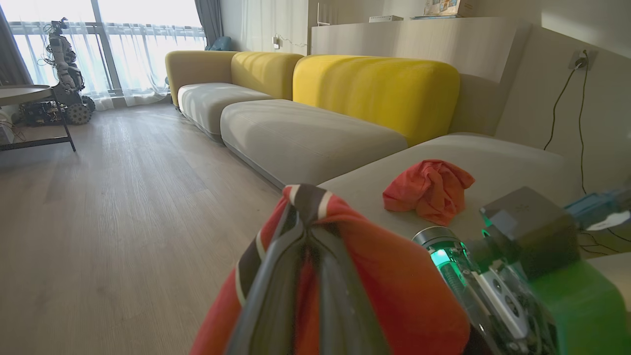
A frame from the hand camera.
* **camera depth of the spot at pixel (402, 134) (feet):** 4.0
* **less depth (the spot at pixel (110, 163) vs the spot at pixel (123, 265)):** spot at pixel (123, 265)
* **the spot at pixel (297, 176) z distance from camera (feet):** 3.4
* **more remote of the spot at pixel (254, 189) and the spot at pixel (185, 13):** spot at pixel (185, 13)
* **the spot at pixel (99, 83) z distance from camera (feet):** 9.4
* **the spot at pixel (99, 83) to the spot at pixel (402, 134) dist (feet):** 11.8
